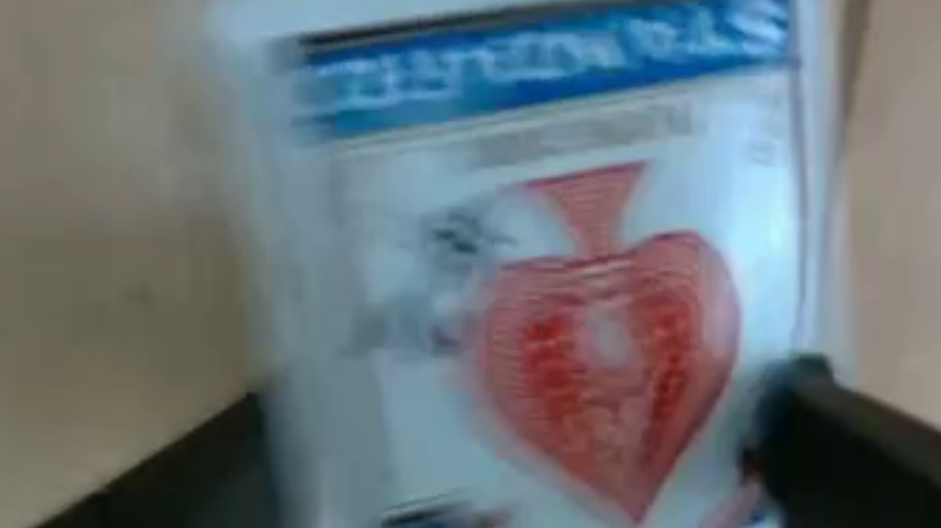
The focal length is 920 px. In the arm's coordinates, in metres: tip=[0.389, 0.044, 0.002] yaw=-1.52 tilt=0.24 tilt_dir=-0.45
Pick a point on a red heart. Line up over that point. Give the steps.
Red heart: pixel (603, 348)
Spot straight below the gripper: (556, 414)
Offset right in the picture ≈ 0.003 m
Offset up in the picture ≈ 0.011 m
Picture right, in the arm's axes = (cos(yaw), sin(yaw)) = (cos(-1.52), sin(-1.52)) = (0.051, -0.999)
Picture up, in the arm's axes = (-sin(yaw), cos(yaw)) = (0.999, 0.051)
Move = offset right × picture right + offset up × picture up = 0.003 × (0.051, -0.999) + 0.011 × (0.999, 0.051) = (0.011, -0.002) m
Goal = tip + move = (0.389, 0.044) + (0.011, -0.002) = (0.400, 0.042) m
Length of the move = √(0.011² + (-0.002)²) = 0.011 m
Lined up before the move (within 0.02 m)? 0.011 < 0.02, so yes
